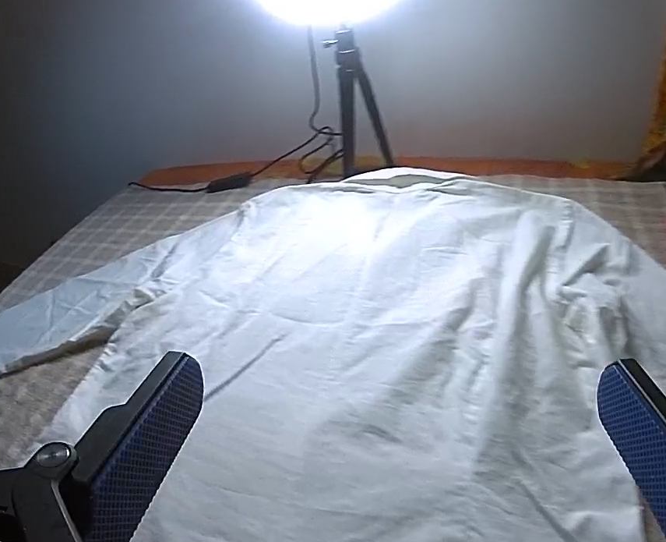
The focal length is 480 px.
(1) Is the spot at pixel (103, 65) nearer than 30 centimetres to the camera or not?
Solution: no
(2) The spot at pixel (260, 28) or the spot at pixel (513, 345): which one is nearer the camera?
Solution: the spot at pixel (513, 345)
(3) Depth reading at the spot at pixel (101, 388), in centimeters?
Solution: 36.7 centimetres
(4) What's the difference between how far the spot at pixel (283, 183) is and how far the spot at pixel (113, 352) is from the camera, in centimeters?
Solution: 28.2 centimetres
